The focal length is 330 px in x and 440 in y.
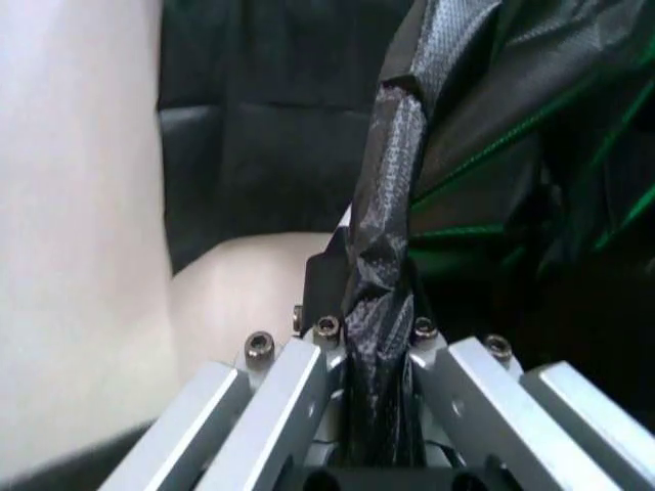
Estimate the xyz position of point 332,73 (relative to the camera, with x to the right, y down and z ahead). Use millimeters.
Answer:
(7, -144, 359)

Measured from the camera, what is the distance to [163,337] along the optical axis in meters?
0.369

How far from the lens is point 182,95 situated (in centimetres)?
27.5

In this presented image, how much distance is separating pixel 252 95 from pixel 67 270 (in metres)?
0.210

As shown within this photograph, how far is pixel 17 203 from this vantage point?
269 mm

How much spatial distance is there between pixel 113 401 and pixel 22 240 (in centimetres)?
15.2

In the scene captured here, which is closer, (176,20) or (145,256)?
(176,20)

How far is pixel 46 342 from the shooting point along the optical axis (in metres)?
0.304

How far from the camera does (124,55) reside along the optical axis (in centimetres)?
28.7

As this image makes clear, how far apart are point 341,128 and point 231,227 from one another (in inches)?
5.94

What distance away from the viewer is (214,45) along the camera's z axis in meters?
0.280

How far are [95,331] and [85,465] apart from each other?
4.73 inches

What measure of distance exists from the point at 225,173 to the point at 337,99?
14.1cm

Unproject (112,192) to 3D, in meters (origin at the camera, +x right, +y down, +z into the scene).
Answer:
(-0.200, -0.039, 0.306)

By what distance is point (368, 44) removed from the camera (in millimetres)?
378

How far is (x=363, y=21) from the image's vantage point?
0.368 meters

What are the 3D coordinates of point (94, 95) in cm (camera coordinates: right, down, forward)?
(-20.0, -9.9, 28.1)

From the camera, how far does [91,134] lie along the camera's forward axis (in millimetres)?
286

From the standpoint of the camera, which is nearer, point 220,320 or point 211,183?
point 211,183

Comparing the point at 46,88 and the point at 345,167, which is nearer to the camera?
the point at 46,88

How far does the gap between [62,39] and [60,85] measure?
0.027 metres
